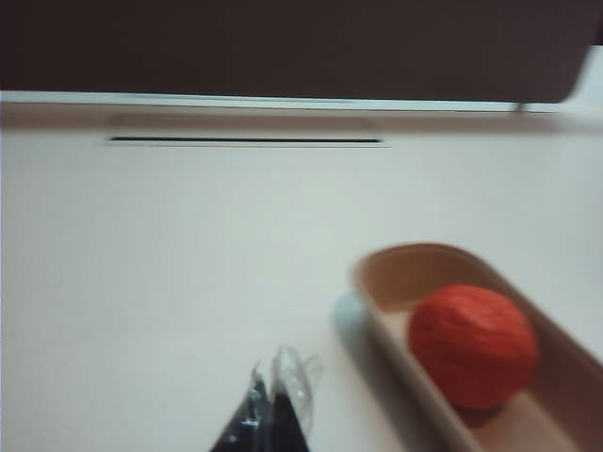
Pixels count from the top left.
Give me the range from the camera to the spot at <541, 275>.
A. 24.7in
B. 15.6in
B

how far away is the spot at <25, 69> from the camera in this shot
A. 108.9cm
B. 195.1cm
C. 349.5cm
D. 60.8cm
D

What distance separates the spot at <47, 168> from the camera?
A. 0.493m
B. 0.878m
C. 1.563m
A

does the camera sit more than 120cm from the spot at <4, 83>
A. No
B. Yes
A

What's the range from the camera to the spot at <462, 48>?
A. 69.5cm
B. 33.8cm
A

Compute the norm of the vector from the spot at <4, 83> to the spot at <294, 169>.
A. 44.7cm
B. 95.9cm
A

